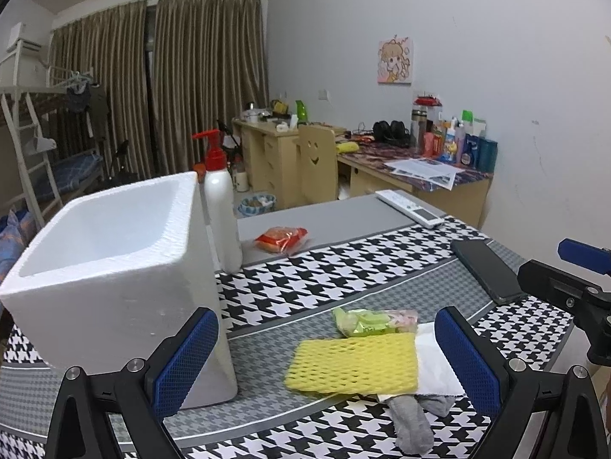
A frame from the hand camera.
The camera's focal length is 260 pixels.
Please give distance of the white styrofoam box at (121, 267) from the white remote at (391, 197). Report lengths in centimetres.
55.9 centimetres
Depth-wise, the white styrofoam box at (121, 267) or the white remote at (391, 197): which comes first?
The white styrofoam box
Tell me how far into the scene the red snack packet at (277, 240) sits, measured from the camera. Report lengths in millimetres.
409 millimetres
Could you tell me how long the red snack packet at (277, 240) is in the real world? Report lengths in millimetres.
76 millimetres
